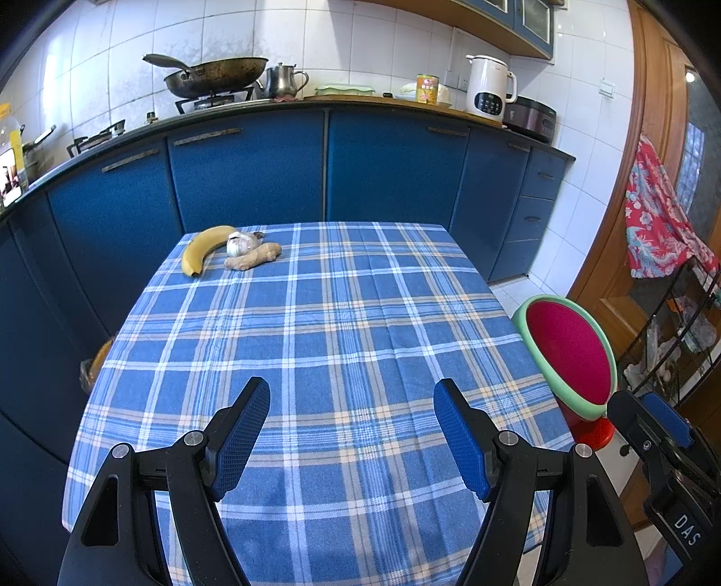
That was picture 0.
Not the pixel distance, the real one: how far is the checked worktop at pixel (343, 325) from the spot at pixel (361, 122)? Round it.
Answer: I get 22 inches.
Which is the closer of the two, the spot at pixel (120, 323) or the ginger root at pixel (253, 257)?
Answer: The ginger root at pixel (253, 257), it seems.
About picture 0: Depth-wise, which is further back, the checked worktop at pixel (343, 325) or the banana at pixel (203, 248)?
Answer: That would be the banana.
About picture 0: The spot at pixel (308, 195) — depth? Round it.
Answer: The depth is 26 inches.
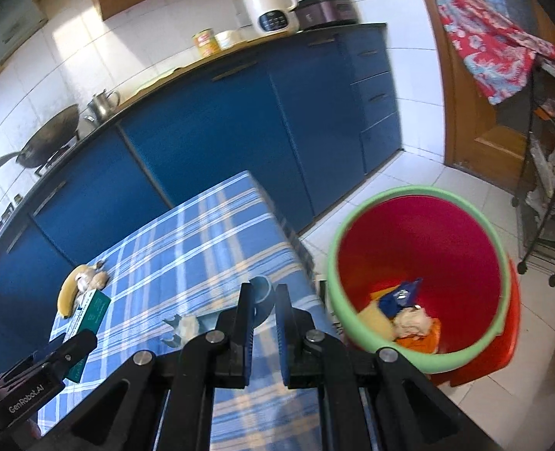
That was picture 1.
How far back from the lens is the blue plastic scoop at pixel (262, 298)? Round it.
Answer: 5 inches or so.
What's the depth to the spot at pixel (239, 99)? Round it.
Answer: Somewhere near 25 inches.
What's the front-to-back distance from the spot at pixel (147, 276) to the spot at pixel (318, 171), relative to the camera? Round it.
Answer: Something like 25 inches.
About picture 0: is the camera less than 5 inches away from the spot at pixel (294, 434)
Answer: no
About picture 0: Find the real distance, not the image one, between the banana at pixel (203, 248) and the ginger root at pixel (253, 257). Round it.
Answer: It's about 4 inches.
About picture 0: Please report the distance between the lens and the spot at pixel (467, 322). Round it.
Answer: The camera is 13 inches from the spot at pixel (467, 322).
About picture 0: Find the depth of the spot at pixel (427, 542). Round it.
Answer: 6 inches or so.
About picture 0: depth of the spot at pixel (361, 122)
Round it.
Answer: About 23 inches.
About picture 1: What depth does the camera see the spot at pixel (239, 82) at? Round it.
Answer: Roughly 24 inches from the viewpoint.
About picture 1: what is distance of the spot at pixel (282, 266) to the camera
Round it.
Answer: Its depth is about 10 inches.
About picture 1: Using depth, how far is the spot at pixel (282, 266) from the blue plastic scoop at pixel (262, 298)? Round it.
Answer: Roughly 6 inches.
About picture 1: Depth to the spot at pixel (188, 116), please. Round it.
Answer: About 23 inches.
